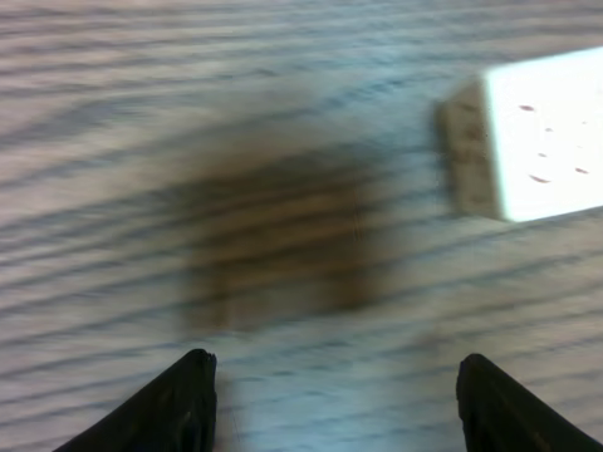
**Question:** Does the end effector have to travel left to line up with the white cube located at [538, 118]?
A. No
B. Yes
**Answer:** A

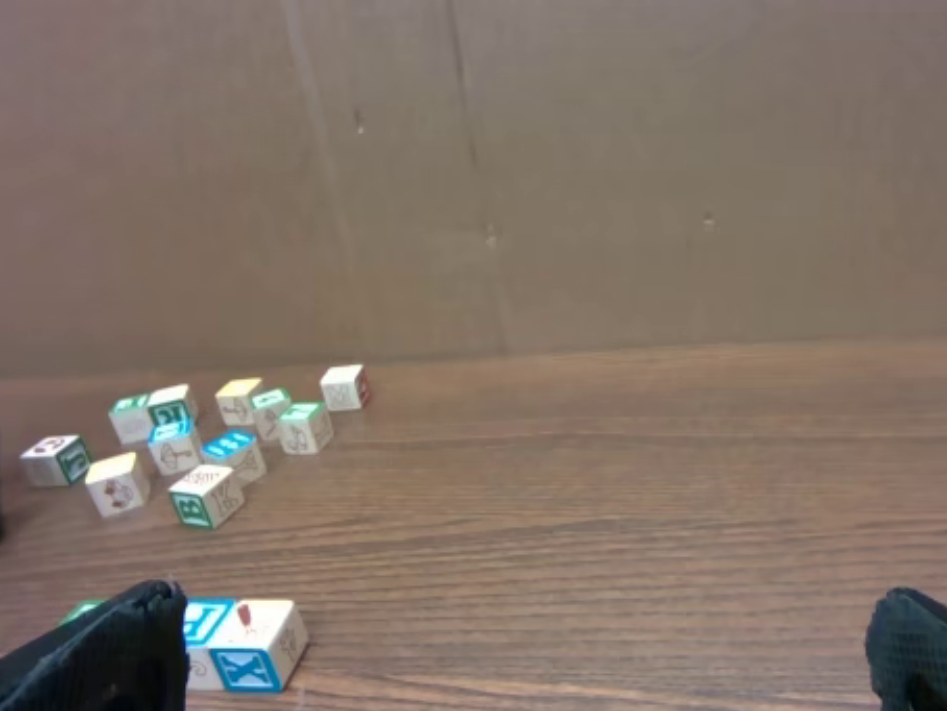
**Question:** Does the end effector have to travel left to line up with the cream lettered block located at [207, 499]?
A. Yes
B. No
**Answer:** A

